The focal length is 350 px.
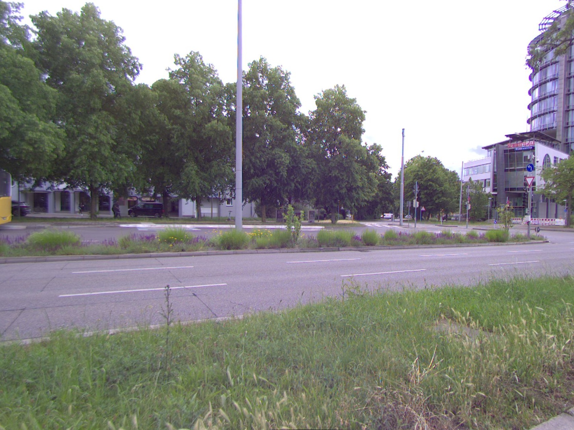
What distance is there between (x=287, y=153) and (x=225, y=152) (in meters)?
5.82

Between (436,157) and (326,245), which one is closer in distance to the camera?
(326,245)

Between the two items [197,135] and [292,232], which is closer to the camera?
[292,232]

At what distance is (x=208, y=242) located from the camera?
1517cm

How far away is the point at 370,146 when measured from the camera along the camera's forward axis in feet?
123

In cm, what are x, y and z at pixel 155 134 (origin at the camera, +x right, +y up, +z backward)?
(-1077, 638, -2983)

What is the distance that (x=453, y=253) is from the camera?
45.6 feet

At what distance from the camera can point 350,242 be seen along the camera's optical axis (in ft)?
55.6

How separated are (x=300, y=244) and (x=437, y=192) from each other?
5200 cm

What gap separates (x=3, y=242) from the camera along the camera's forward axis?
12.6m

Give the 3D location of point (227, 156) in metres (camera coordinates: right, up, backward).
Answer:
(-5.46, 5.17, -32.99)

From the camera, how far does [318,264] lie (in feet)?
35.2

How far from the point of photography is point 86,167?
26162 mm

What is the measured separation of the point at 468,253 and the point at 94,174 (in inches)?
959

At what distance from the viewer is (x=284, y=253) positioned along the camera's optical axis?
1328 centimetres

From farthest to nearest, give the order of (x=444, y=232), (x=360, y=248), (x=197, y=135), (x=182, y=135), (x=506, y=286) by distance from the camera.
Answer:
(x=197, y=135), (x=182, y=135), (x=444, y=232), (x=360, y=248), (x=506, y=286)

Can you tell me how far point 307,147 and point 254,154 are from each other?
18.2ft

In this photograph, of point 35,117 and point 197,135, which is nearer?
point 35,117

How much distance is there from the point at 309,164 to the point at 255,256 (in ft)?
74.3

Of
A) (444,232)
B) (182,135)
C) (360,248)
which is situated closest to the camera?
(360,248)

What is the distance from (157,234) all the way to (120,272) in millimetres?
5434

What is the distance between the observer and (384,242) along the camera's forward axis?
1748 cm

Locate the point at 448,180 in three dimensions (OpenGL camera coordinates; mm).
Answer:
(28812, 5906, -61245)
